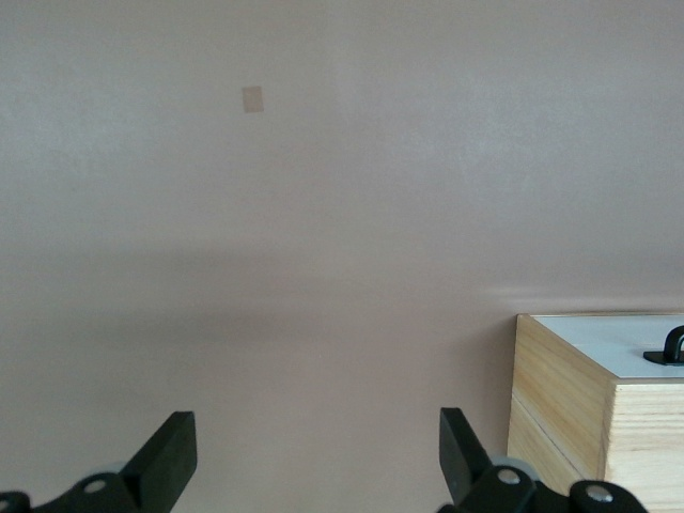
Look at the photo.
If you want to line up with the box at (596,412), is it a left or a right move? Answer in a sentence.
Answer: The side of the gripper that the box is on is the right.
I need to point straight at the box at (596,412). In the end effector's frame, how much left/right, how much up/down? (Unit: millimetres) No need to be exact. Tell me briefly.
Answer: Move the gripper 245 millimetres right and 98 millimetres down.
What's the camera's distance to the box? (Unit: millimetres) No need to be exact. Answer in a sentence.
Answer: Seen from the camera, the box lies at a depth of 384 millimetres.
